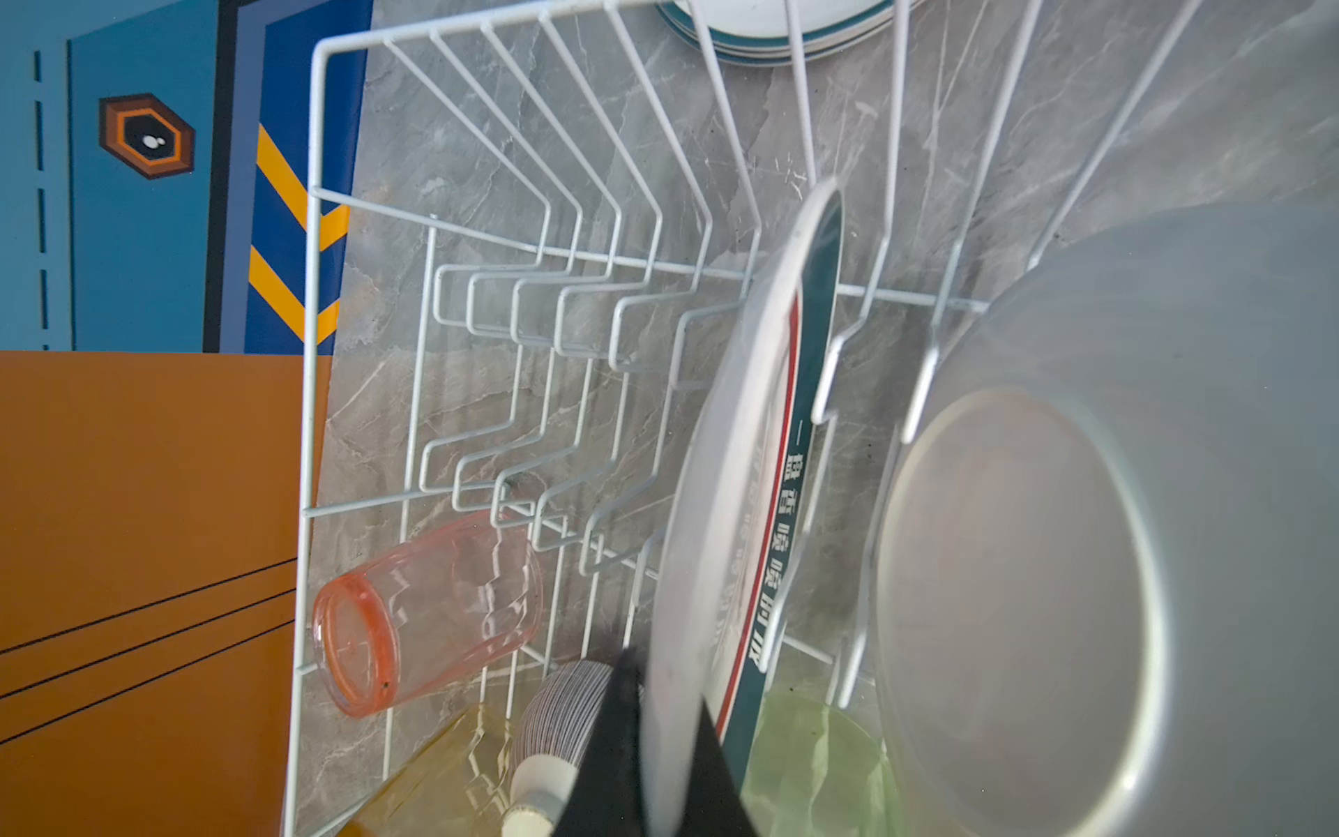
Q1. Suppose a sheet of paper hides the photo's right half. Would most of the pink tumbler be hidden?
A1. no

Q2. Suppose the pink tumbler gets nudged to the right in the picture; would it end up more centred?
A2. yes

